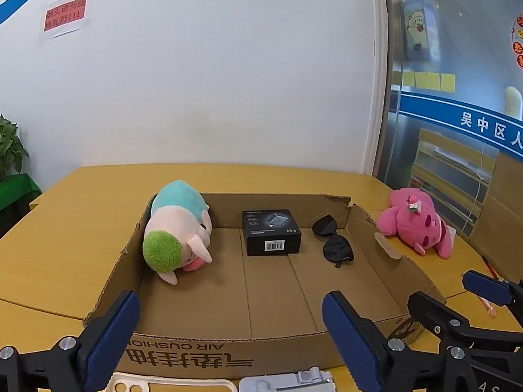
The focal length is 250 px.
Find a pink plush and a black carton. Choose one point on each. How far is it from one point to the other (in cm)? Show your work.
Pink plush: pixel (417, 226), depth: about 45.5 cm
Black carton: pixel (271, 232), depth: about 43.4 cm
Difference across the image: about 36.3 cm
Depth difference = 45.5 - 43.4 = 2.1 cm
Straight-line distance = sqrt(difference across the image^2 + depth difference^2) = sqrt(36.3^2 + 2.1^2) = 36.4 cm
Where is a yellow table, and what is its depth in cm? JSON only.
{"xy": [35, 268], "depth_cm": 36.3}
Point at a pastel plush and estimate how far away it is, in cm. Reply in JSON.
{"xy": [177, 234], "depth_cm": 33.7}
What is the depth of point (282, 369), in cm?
23.5
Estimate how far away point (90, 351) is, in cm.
6.4
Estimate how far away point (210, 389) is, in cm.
22.8
